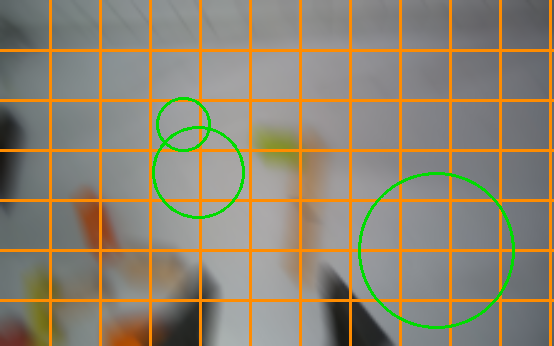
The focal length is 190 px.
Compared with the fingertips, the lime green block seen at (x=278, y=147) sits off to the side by 0.01 metres to the right.
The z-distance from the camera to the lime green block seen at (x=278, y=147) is 0.26 metres.
